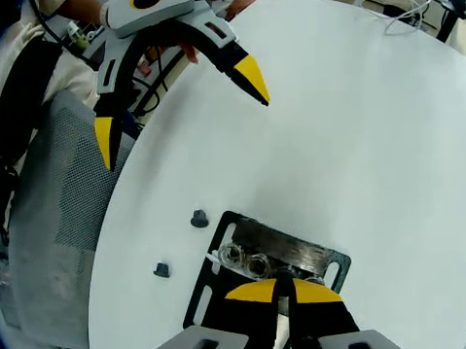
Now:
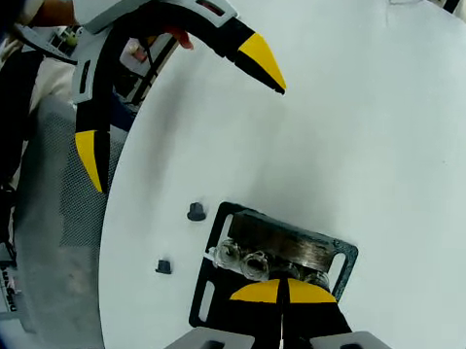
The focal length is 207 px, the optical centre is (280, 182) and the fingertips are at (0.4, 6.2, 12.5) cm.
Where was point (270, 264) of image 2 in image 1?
[271, 266]
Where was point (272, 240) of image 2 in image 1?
[273, 244]
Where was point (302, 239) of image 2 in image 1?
[300, 244]
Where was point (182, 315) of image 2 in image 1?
[176, 319]
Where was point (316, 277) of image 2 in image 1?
[314, 280]
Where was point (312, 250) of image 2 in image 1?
[309, 254]
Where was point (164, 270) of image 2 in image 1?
[163, 273]
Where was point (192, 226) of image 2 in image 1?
[194, 231]
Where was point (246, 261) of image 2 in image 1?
[249, 261]
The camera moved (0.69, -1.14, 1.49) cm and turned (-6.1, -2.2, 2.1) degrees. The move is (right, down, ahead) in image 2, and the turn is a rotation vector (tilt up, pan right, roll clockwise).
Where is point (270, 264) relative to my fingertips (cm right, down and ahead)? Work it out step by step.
Same point in image 1: (271, 266)
Lens distortion: small
Corrected for the turn = (271, 266) rotated by (6.1, 2.2, -2.1) degrees = (282, 241)
Shift in y = 241 − 264 = -23 px
Pixels from centre = 241 − 182 = 59 px
Depth = (focal length × move down − pixels from centre × move ahead) / shift = (207 × (-1.14) − 59 × 1.49) / (-23) = (-235.98 − 87.91) / (-23) = -323.89 / (-23) = 14.1 cm
Right of the camera ≈ -0.7 cm
Down from the camera ≈ 6.0 cm
From the fingertips = (right, down, depth) − fingertips = (-0.7, 6.0, 14.1) − (0.4, 6.2, 12.5) = (-1.1, -0.2, 1.6) cm
Would closing now pinch that exact spot? no
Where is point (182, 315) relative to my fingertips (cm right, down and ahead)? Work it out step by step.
Same point in image 1: (176, 319)
Lens distortion: too large to triangulate
Depth by eye ≈ 18.4 cm
Right of the camera ≈ -11.4 cm
Down from the camera ≈ 15.5 cm
From the fingertips = (right, down, depth) − fingertips = (-11.4, 15.5, 18.4) − (0.4, 6.2, 12.5) = (-11.8, 9.3, 5.9) cm
Would closing now pinch that exact spot? no
